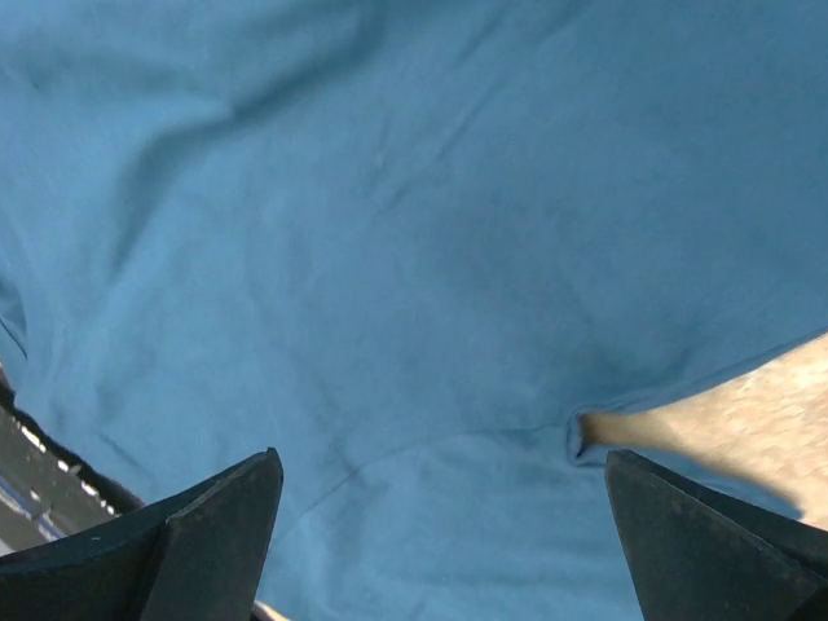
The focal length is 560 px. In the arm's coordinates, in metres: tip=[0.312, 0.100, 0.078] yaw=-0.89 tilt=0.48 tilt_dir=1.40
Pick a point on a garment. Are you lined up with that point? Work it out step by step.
Garment: at (356, 233)
Where the gripper would land: (504, 350)
Error right in the picture ≈ -0.055 m
Error up in the picture ≈ 0.040 m
Picture right, in the arm's axes = (cos(yaw), sin(yaw)) = (cos(-0.89), sin(-0.89)) = (0.629, -0.777)
Picture up, in the arm's axes = (-sin(yaw), cos(yaw)) = (0.777, 0.629)
Move = error right × picture right + error up × picture up = -0.055 × (0.629, -0.777) + 0.040 × (0.777, 0.629) = (-0.004, 0.068) m
Target = tip + move = (0.312, 0.100) + (-0.004, 0.068) = (0.308, 0.168) m
Distance to move = √((-0.004)² + 0.068²) = 0.068 m
Lined up (within 0.02 m)? 0.068 ≥ 0.02, so no
